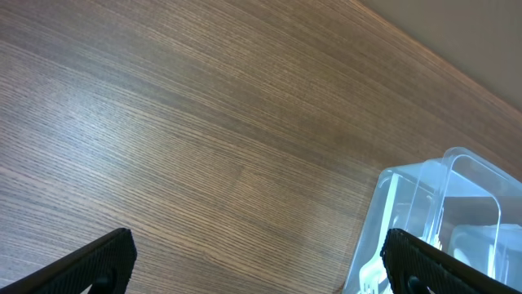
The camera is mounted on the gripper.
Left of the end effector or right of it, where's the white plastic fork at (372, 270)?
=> Right
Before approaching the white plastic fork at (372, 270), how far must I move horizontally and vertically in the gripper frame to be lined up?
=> 13.2 cm to the right and 19.5 cm down
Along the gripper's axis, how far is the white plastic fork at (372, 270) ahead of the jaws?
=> 14.5 cm
